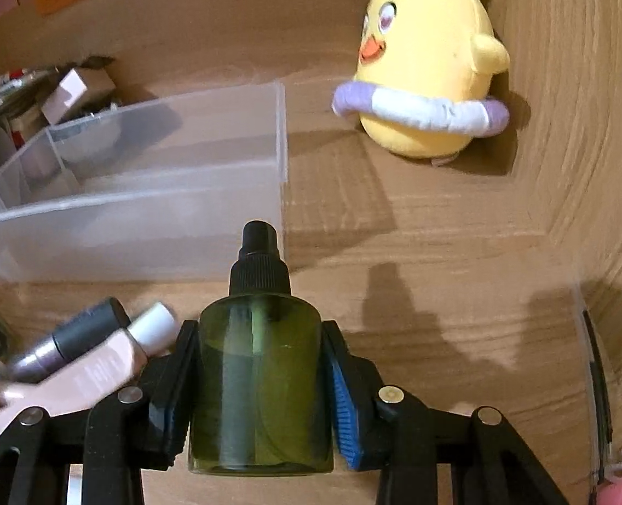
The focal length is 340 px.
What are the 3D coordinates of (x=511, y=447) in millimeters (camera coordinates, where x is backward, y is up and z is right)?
(-59, -44, 49)

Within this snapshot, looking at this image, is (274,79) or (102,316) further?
(274,79)

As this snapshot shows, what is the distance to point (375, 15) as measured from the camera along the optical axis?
0.237 m

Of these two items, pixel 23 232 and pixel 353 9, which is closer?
pixel 23 232

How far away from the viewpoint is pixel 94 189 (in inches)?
11.78

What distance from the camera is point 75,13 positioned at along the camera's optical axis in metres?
0.265

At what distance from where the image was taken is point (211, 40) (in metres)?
0.325

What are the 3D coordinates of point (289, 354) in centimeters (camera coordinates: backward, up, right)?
(-8.9, -2.8, -0.5)

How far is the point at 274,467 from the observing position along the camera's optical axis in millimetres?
70

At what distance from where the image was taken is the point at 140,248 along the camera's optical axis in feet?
0.603

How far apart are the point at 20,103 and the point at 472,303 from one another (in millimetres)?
476

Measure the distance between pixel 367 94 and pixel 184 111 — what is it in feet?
0.533

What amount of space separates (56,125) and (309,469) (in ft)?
1.393

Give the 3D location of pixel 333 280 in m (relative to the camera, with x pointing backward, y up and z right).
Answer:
(-0.207, -0.017, 0.014)

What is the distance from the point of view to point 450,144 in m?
0.258

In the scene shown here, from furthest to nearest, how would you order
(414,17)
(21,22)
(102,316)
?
(21,22) → (414,17) → (102,316)

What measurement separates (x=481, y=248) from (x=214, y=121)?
0.248 m

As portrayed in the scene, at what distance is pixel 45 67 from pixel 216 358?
0.487 m

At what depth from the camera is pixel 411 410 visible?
0.072m

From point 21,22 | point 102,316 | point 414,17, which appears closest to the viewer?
point 102,316

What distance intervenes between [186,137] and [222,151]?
0.123 ft

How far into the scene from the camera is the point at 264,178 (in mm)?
157

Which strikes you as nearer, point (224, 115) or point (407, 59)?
point (407, 59)
